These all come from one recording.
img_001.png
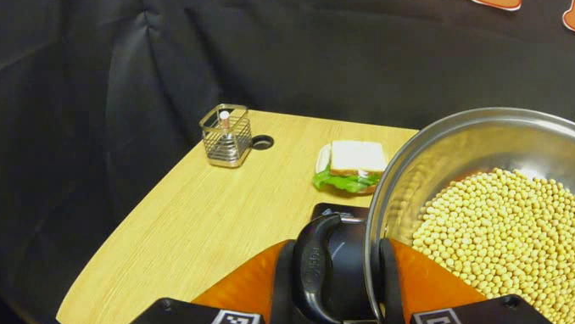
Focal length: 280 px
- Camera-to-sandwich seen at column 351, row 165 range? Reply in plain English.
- In camera coordinates, the sandwich seen at column 351, row 165 has a depth of 46.7 centimeters.
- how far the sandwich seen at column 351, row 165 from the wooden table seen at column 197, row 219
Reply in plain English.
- Straight-line distance, the sandwich seen at column 351, row 165 to the wooden table seen at column 197, row 219: 28.3 centimeters.
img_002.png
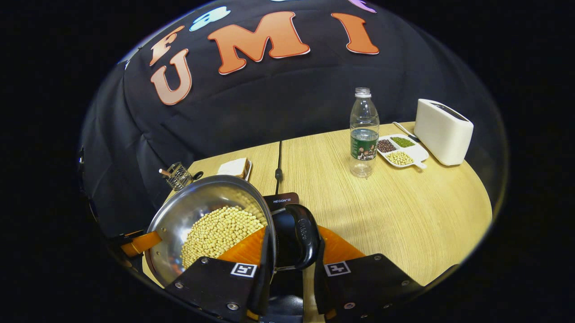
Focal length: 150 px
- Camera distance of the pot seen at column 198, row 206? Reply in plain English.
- In camera coordinates, the pot seen at column 198, row 206 has a depth of 23.8 centimeters.
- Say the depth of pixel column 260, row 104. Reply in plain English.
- Relative to the camera, pixel column 260, row 104 sits at a depth of 50.7 centimeters.
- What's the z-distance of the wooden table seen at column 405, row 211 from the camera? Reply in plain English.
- The wooden table seen at column 405, row 211 lies at roughly 20.1 centimeters from the camera.
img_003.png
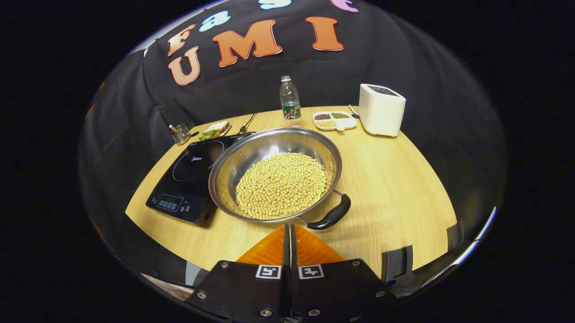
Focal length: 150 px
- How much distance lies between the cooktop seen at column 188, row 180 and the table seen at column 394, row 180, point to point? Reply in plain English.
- Taking depth into account, the cooktop seen at column 188, row 180 and the table seen at column 394, row 180 are 49.4 centimeters apart.
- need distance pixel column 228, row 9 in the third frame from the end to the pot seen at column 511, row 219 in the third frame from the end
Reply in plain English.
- distance from pixel column 228, row 9 in the third frame from the end to the pot seen at column 511, row 219 in the third frame from the end is roughly 73.5 centimeters
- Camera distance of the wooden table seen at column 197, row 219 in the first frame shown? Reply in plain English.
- The z-distance from the camera to the wooden table seen at column 197, row 219 in the first frame shown is 41.8 centimeters.
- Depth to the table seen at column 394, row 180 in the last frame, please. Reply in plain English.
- The range from the camera to the table seen at column 394, row 180 in the last frame is 25.6 centimeters.
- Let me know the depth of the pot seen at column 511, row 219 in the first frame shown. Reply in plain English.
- In camera coordinates, the pot seen at column 511, row 219 in the first frame shown has a depth of 16.1 centimeters.
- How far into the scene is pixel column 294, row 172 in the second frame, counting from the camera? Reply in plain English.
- Judging by eye, pixel column 294, row 172 in the second frame is 39.9 centimeters from the camera.
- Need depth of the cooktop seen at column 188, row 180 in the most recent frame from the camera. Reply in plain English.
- From the lens, the cooktop seen at column 188, row 180 in the most recent frame is about 29.8 centimeters away.
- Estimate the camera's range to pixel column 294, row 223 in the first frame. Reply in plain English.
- From where the picture was taken, pixel column 294, row 223 in the first frame is about 41.3 centimeters away.
